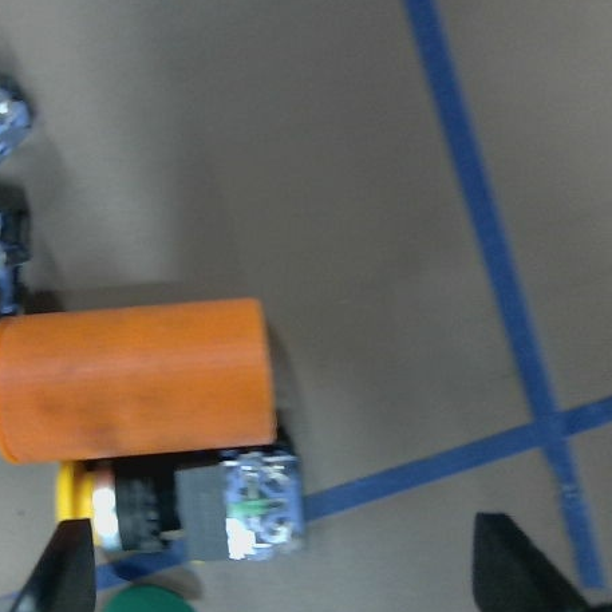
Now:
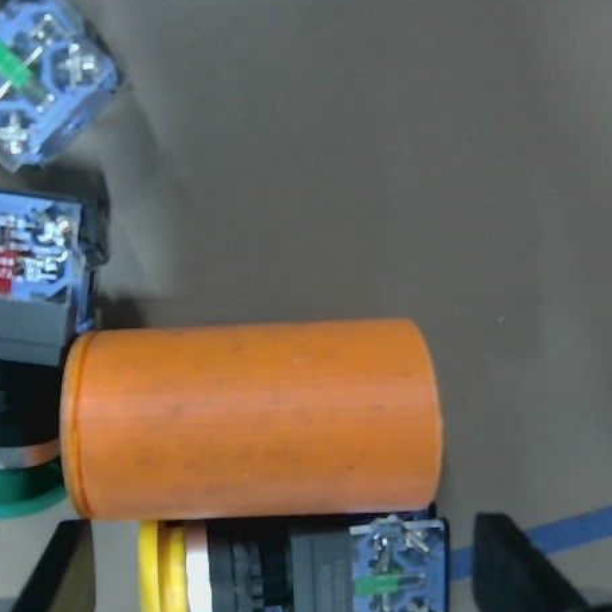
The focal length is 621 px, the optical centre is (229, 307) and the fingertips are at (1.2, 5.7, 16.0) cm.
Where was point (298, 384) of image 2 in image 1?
[161, 346]
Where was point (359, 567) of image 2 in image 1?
[231, 493]
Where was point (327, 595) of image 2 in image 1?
[207, 517]
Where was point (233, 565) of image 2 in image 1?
[132, 496]
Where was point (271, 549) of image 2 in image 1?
[164, 483]
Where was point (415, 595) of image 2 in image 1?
[279, 516]
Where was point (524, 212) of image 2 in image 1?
[353, 217]
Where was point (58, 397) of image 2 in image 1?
out of view
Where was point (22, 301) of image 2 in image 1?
out of view
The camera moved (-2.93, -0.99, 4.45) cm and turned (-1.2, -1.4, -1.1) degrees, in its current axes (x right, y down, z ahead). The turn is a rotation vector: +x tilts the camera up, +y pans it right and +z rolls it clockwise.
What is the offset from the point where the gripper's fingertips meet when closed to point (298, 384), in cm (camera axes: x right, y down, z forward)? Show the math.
In image 1: (161, 346)
Lens distortion: small
With the camera's turn undone = (161, 346) rotated by (1.2, 1.4, 1.1) degrees = (176, 332)
Parallax in x = 176 - 298 = -122 px
Pixels from centre = 176 - 229 = -53 px
Depth = (focal length × move right - pixels from centre × move ahead) / parallax = (621 × (-2.93) - (-53) × 4.45) / (-122) = (-1819.53 - (-235.85)) / (-122) = -1583.68 / (-122) = 13.0 cm
Right of the camera = (x - centre x) × depth / focal length = (298 - 229) × 13.0 / 621 = 1.4 cm
Down from the camera = (y - centre y) × depth / focal length = (384 - 307) × 13.0 / 621 = 1.6 cm
Offset = (right, down, depth) - fingertips = (1.4, 1.6, 13.0) - (1.2, 5.7, 16.0) = (0.2, -4.1, -3.0) cm
Between the fingers? no
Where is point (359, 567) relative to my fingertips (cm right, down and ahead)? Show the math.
In image 1: (231, 493)
Lens distortion: small
With the camera's turn undone = (231, 493) rotated by (1.2, 1.4, 1.1) degrees = (243, 479)
Parallax in x = 243 - 359 = -116 px
Pixels from centre = 243 - 229 = 14 px
Depth = (focal length × move right - pixels from centre × move ahead) / parallax = (621 × (-2.93) - 14 × 4.45) / (-116) = (-1819.53 - 62.3) / (-116) = -1881.83 / (-116) = 16.2 cm
Right of the camera = (x - centre x) × depth / focal length = (359 - 229) × 16.2 / 621 = 3.4 cm
Down from the camera = (y - centre y) × depth / focal length = (567 - 307) × 16.2 / 621 = 6.8 cm
Offset = (right, down, depth) - fingertips = (3.4, 6.8, 16.2) - (1.2, 5.7, 16.0) = (2.2, 1.1, 0.2) cm
Between the fingers? maybe
